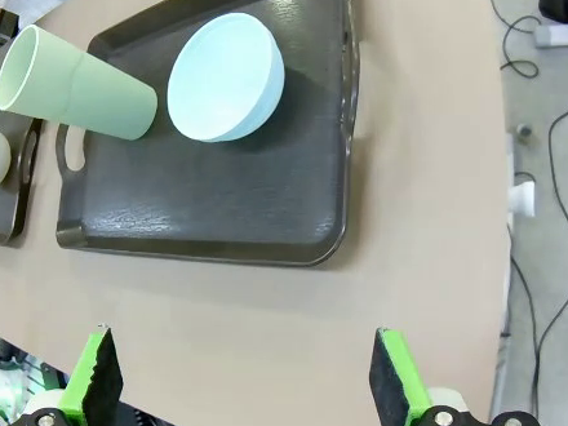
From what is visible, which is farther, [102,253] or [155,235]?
[102,253]

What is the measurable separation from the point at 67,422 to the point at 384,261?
0.273 m

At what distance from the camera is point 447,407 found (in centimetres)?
9.8

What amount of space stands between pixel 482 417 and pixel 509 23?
119.7cm

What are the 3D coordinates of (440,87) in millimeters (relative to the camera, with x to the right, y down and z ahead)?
(118, -92, 328)

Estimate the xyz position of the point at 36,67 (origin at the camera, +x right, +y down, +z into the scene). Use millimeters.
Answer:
(-216, -129, 360)

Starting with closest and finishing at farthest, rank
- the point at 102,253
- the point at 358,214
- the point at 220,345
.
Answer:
the point at 358,214
the point at 220,345
the point at 102,253

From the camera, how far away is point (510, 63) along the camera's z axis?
3.701 feet

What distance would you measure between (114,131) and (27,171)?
0.281 metres

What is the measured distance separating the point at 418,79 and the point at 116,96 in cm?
29.2

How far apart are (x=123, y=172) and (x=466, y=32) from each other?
1.269ft

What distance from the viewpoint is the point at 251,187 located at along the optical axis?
0.405 metres

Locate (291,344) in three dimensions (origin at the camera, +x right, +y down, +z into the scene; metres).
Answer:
(0.007, 0.104, 0.362)

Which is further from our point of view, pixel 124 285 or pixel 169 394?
pixel 124 285

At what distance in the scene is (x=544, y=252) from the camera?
1.023 metres

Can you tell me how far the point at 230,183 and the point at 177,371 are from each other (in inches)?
7.30

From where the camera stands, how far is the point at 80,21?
0.657 metres

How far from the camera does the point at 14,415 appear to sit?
84.6cm

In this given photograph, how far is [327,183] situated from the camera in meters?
0.365

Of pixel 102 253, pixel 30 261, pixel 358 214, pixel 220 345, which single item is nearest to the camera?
pixel 358 214

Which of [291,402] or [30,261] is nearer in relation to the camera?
[291,402]

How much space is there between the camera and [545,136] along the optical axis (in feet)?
3.468

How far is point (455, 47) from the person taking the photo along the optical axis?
0.324m
